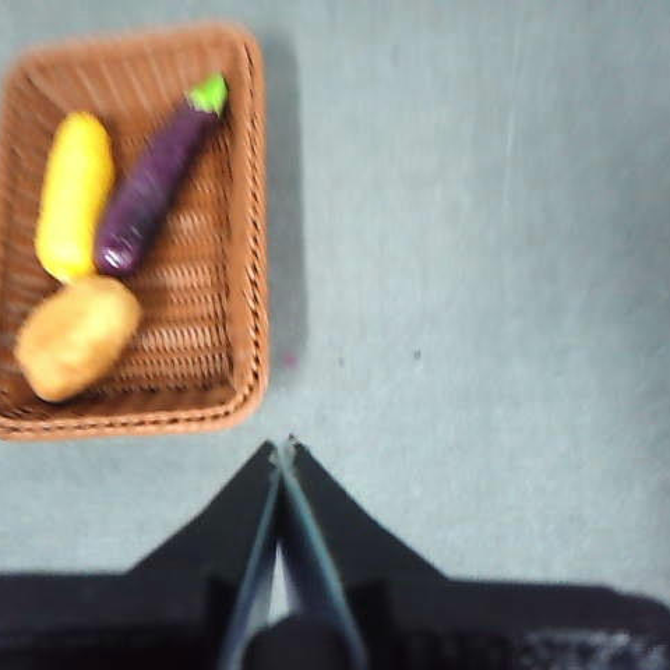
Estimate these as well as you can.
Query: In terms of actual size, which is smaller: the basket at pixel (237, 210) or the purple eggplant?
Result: the purple eggplant
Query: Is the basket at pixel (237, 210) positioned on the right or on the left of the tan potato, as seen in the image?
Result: right
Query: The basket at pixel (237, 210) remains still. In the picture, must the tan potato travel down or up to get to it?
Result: up
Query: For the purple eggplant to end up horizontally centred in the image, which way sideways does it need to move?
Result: right
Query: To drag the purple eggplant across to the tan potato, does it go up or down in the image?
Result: down
